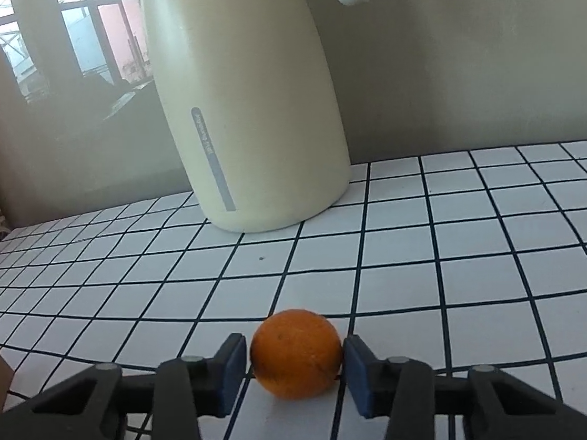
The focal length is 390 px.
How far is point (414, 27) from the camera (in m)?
0.303
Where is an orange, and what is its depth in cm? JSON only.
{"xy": [295, 349], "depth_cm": 13.4}
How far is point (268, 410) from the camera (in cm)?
16.3
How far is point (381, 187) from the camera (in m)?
0.308
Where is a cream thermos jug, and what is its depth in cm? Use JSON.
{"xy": [243, 79], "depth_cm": 23.4}
